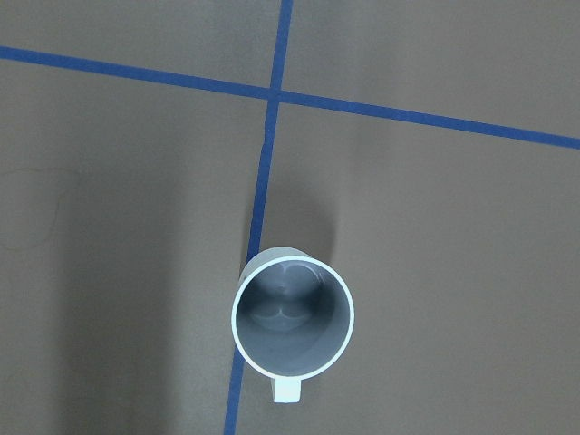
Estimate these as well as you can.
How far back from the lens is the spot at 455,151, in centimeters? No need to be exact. Approx. 38 cm
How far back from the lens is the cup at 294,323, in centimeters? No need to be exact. Approx. 37 cm
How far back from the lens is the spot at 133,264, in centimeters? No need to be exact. Approx. 36 cm
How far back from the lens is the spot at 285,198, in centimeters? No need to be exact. Approx. 37 cm
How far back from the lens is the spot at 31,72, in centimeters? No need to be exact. Approx. 34 cm
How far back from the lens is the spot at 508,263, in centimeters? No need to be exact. Approx. 39 cm
